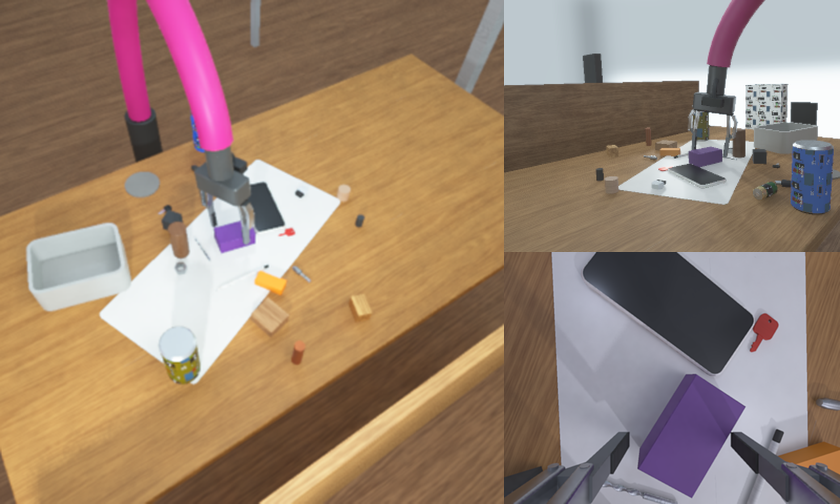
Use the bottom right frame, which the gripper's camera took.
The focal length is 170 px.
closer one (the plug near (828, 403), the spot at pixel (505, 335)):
the spot at pixel (505, 335)
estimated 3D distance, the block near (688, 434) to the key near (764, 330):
14cm
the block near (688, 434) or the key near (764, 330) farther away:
the key
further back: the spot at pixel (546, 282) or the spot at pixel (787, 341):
the spot at pixel (787, 341)
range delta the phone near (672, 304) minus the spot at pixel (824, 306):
-3cm
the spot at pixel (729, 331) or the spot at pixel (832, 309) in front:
the spot at pixel (729, 331)
